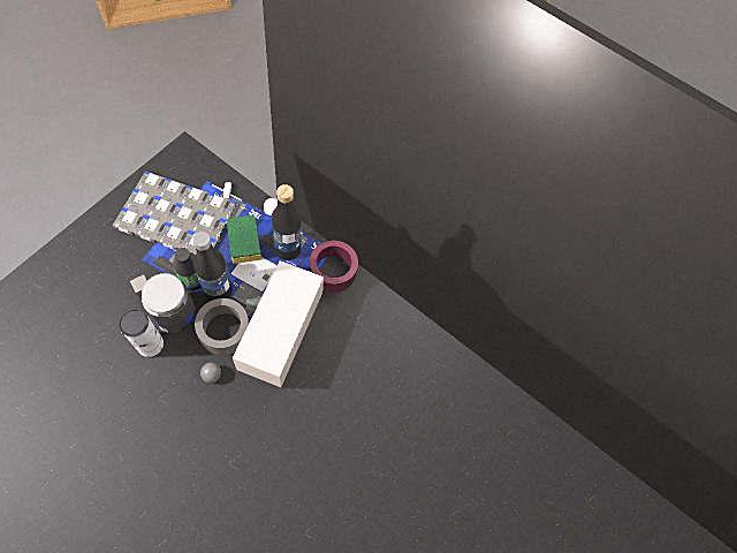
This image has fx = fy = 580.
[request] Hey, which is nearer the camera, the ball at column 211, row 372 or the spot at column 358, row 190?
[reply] the ball at column 211, row 372
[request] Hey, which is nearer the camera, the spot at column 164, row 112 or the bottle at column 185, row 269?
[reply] the bottle at column 185, row 269
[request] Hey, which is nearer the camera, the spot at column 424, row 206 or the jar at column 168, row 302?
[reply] the jar at column 168, row 302
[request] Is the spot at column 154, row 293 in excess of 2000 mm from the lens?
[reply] nope
